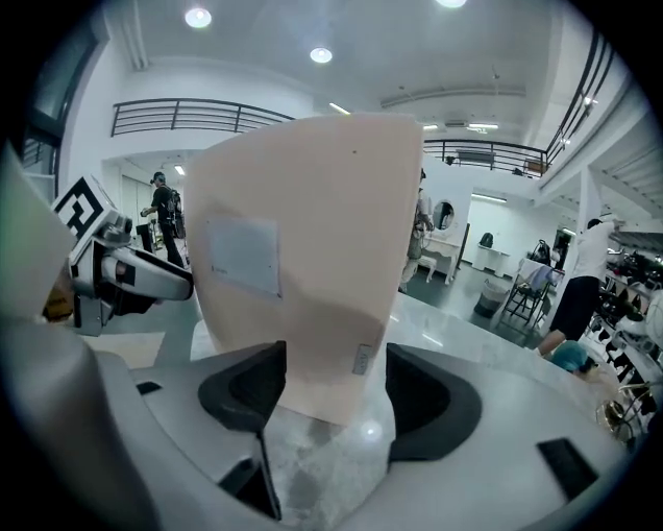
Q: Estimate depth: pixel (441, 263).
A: roughly 258.8 cm
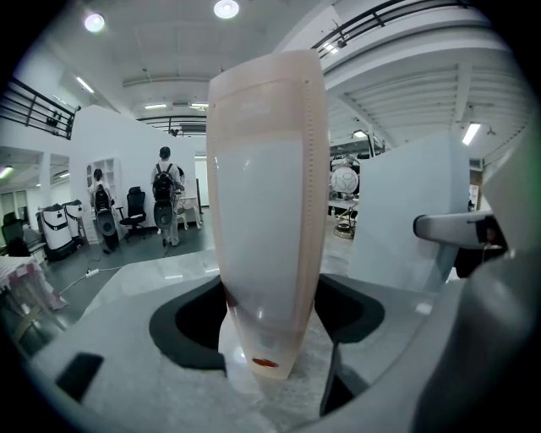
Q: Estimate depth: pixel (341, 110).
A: roughly 200.1 cm
